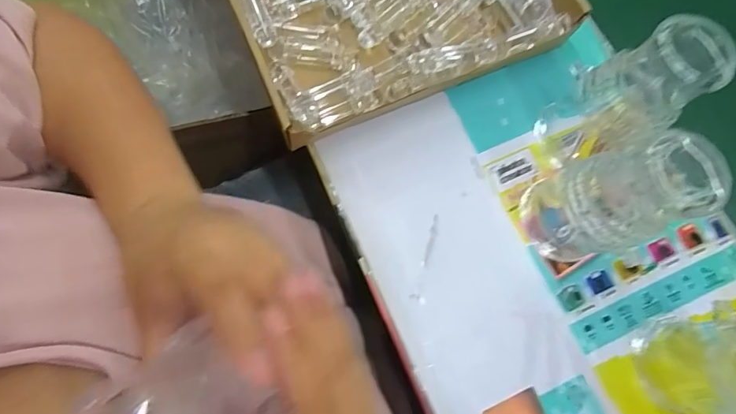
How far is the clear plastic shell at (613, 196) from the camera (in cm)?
36.3
